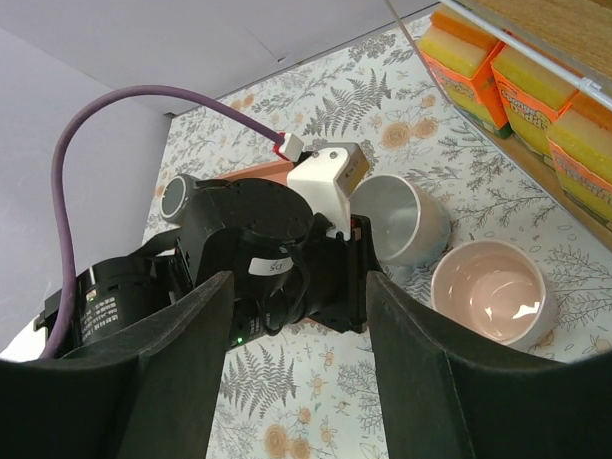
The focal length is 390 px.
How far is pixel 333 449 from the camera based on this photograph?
0.449 m

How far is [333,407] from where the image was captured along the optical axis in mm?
464

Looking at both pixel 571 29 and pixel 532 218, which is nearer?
pixel 571 29

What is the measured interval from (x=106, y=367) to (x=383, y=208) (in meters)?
0.404

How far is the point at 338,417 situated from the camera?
0.457 m

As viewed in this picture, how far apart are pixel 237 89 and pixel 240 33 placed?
155mm

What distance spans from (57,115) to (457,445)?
94.4 centimetres

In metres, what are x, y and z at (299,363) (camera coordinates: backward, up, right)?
(-0.513, -0.175, -0.009)

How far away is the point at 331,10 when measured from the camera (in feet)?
1.972

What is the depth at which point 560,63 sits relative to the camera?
0.596 feet

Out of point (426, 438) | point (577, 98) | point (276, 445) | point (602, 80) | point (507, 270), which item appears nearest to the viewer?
point (426, 438)

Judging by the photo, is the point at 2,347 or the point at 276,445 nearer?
the point at 276,445

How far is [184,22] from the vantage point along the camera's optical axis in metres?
0.666

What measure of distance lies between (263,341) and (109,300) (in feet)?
1.188

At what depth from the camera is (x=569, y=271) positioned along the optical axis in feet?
1.172

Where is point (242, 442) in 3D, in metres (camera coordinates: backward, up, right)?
(-0.534, -0.292, -0.087)

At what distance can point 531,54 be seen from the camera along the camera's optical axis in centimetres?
18.7

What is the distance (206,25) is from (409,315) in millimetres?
706

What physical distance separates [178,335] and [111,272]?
6.99 inches

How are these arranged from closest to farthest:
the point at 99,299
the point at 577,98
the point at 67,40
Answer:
the point at 99,299 < the point at 577,98 < the point at 67,40

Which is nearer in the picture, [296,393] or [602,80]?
[602,80]

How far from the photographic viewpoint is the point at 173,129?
3.013 feet

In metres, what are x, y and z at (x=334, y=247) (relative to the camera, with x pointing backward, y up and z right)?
(-0.311, -0.014, 0.022)
